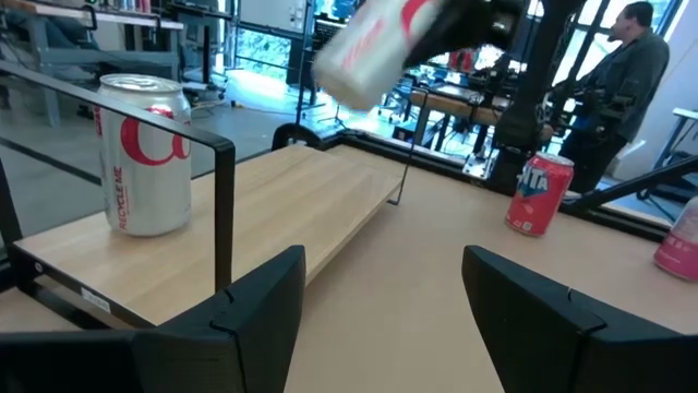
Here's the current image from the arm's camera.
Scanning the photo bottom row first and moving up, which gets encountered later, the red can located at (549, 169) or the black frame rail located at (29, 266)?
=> the red can
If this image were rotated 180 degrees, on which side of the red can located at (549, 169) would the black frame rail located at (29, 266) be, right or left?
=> right
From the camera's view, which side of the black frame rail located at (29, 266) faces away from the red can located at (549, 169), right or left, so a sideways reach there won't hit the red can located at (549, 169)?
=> left
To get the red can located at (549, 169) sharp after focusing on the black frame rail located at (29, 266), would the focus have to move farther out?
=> yes
